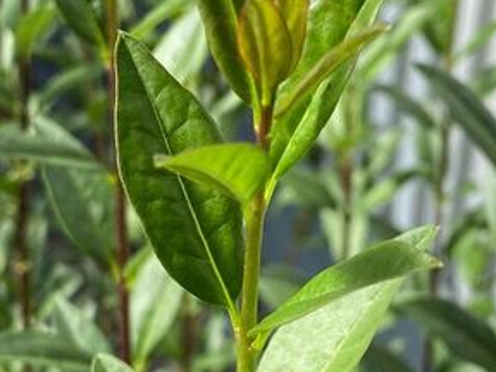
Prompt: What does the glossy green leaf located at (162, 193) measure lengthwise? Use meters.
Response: About 0.062 meters, I think.

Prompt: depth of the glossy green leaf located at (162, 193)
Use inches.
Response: Somewhere near 15.6 inches.

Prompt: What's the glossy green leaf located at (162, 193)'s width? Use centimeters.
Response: About 2.3 centimeters, judging by the image.

